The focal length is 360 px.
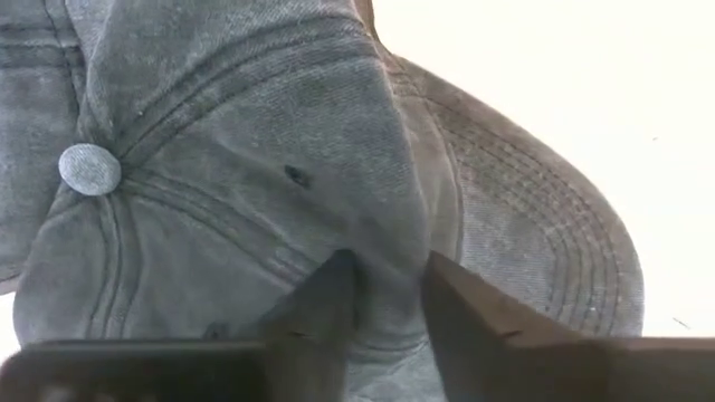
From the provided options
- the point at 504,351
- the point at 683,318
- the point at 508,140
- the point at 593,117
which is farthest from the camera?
the point at 683,318

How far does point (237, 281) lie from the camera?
11.6cm

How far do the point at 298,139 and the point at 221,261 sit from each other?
4.7 cm

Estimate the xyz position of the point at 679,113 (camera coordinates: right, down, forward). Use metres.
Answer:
(0.137, -0.038, 0.151)

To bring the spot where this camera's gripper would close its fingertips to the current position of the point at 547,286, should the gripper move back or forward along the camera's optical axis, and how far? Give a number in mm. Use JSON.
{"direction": "forward", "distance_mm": 21}

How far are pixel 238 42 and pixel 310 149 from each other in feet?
0.11

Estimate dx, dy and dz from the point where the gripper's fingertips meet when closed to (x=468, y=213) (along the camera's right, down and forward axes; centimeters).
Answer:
(2.9, -1.5, 1.8)

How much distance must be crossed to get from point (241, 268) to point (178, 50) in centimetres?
6.7

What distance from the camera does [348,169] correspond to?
10.2cm

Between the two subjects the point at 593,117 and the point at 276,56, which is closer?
the point at 276,56

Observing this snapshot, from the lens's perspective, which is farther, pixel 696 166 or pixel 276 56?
pixel 696 166

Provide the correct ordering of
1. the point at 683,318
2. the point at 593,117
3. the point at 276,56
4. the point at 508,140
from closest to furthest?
the point at 276,56, the point at 508,140, the point at 593,117, the point at 683,318

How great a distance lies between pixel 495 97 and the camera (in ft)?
0.51

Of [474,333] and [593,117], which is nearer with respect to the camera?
[474,333]

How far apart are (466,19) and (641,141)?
93mm

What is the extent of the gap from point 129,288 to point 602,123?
0.644 feet

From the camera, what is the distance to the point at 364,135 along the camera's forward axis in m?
0.10

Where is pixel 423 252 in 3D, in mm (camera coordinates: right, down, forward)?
(20, 14, 103)

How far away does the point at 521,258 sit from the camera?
13.0 cm

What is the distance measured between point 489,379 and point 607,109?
0.14 meters

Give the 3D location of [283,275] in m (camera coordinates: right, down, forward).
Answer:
(-0.022, 0.022, 0.113)

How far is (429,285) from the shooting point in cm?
9.5

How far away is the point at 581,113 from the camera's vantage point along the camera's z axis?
0.15m

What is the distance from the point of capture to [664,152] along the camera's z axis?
0.15 meters

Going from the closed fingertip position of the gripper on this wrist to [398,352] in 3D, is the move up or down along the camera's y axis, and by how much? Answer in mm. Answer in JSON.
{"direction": "down", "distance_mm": 28}

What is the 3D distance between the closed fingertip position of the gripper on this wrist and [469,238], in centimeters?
3.6

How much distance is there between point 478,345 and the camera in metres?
0.07
